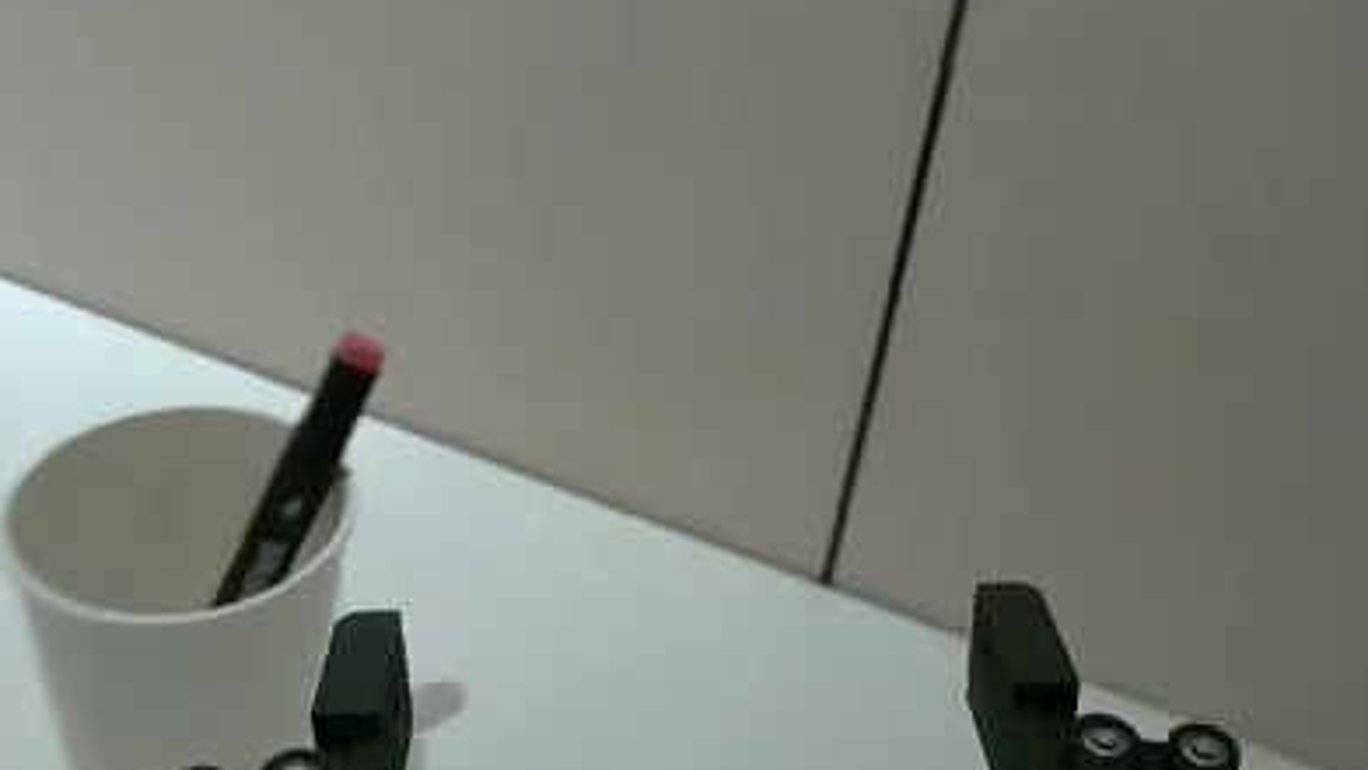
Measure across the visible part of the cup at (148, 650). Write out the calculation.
Real size: about 7.6 cm
Edge pixels: (42, 684), (342, 591)
Size in pixels = sqrt((342 - 42)^2 + (684 - 591)^2) = 314 px
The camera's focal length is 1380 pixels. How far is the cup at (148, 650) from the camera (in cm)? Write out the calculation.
Depth = focal length * real size / size in pixels = 1380 * 7.6 / 314 = 33.4 cm
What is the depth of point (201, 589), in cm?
41.4
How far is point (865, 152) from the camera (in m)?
0.447
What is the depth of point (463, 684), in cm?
46.4
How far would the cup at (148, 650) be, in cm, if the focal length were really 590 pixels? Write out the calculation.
Depth = focal length * real size / size in pixels = 590 * 7.6 / 314 = 14.3 cm
